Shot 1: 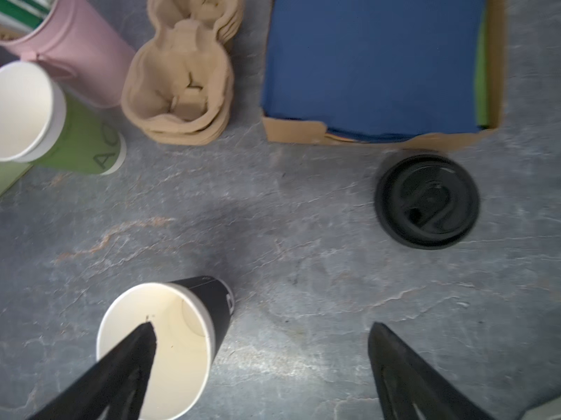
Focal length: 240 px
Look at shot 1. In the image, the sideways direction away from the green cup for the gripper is right.
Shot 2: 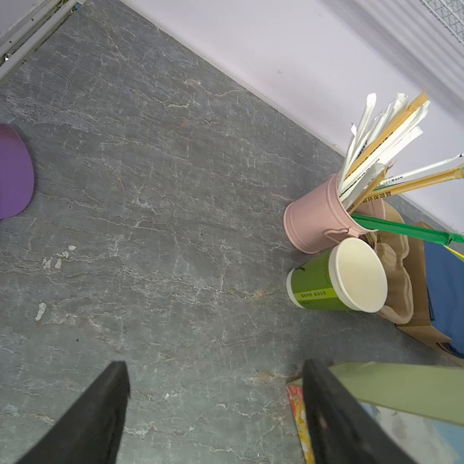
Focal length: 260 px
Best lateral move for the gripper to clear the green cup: left.
